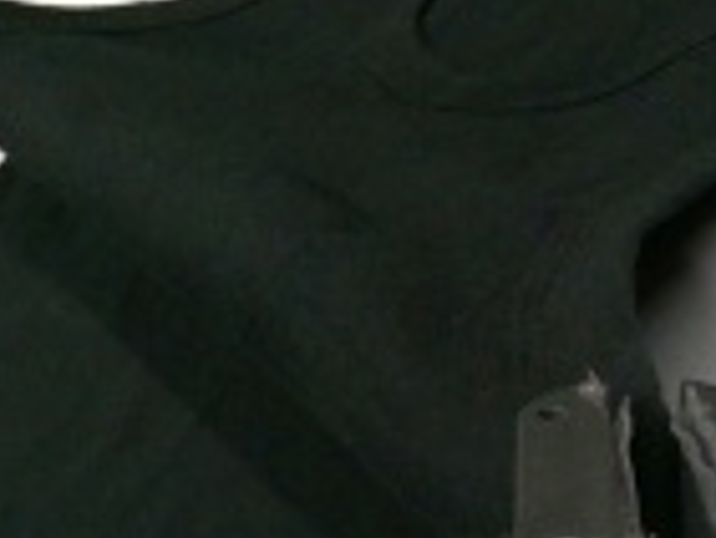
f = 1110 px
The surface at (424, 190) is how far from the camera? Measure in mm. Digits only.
256
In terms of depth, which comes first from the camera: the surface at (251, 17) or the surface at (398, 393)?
surface at (398, 393)
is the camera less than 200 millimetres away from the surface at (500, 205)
no
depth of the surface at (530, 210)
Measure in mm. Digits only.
236
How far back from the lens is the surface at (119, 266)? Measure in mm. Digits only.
327
